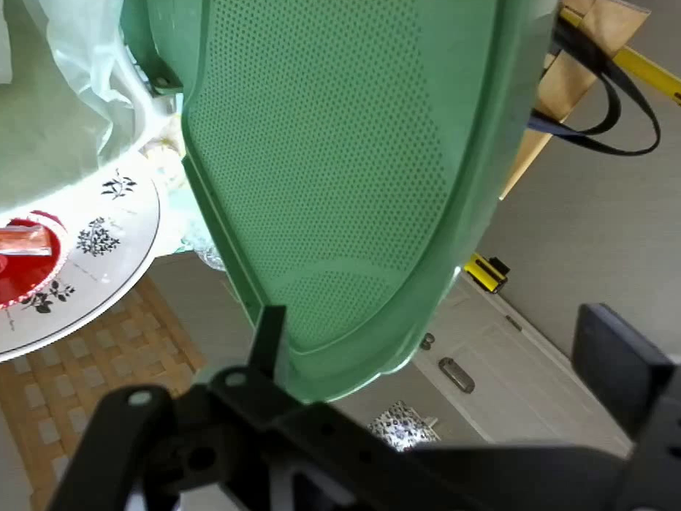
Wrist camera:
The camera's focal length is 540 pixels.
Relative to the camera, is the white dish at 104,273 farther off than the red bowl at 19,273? Yes
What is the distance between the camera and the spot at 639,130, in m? 2.36 meters
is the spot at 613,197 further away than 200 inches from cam No
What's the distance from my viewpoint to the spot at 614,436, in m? 2.63 meters
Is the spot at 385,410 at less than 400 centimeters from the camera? Yes
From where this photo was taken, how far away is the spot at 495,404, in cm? 234 centimeters
